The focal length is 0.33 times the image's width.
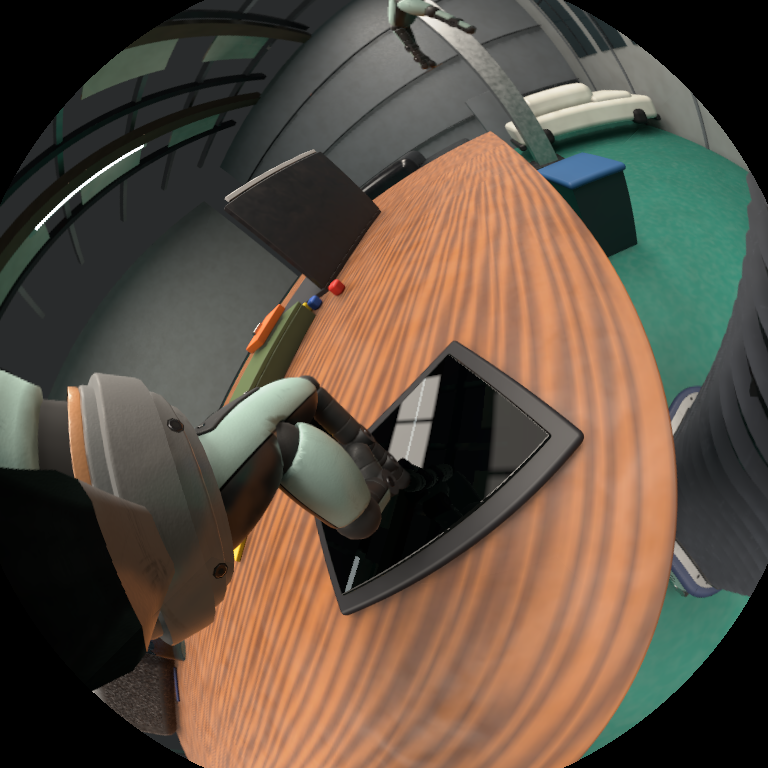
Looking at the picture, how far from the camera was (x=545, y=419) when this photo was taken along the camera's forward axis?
0.109 metres

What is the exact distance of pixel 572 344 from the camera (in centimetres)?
12.3

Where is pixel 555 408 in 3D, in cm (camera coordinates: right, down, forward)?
(9.2, 1.3, 11.5)

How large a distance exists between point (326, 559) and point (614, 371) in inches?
8.61

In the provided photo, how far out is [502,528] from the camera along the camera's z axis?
10.2 cm

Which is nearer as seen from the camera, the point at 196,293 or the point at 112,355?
the point at 112,355

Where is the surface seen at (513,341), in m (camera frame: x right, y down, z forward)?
(0.087, -0.029, 0.156)

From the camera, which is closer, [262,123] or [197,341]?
[262,123]

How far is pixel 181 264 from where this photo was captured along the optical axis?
5333 mm

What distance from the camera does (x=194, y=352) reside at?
5652 millimetres

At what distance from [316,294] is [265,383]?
0.266m

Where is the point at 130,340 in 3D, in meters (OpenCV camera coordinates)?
(-6.594, -1.132, 4.236)

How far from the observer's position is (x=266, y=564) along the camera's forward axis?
202 mm

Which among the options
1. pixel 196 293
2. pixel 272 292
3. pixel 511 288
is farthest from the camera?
pixel 272 292

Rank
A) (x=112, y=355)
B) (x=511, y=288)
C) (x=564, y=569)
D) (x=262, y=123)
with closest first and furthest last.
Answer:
(x=564, y=569) < (x=511, y=288) < (x=262, y=123) < (x=112, y=355)

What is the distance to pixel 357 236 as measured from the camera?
640 mm

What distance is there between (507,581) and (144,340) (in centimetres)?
786.7

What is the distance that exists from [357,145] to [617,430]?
662.7 centimetres

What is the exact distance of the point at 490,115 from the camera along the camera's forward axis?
6.981ft

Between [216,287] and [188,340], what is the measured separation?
1.881m

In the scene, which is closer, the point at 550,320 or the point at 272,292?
the point at 550,320

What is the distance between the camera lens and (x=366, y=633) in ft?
0.346

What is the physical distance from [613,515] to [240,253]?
30.928 ft
